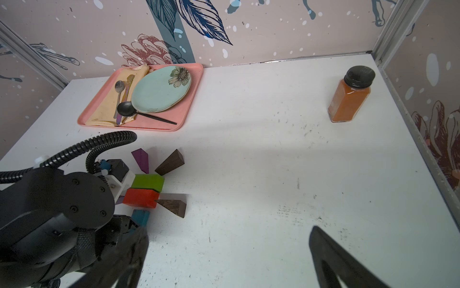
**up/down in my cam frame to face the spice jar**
up

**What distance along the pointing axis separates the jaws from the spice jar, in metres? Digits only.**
0.238

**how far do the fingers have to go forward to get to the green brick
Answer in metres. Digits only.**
0.208

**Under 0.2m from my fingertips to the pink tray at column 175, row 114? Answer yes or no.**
No

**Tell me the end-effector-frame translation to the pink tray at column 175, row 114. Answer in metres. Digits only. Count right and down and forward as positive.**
-0.159, +0.052, +0.385

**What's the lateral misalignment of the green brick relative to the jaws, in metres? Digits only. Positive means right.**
-0.178

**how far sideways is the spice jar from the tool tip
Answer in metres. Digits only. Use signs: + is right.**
+0.222

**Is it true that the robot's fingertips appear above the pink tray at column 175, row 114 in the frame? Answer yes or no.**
No

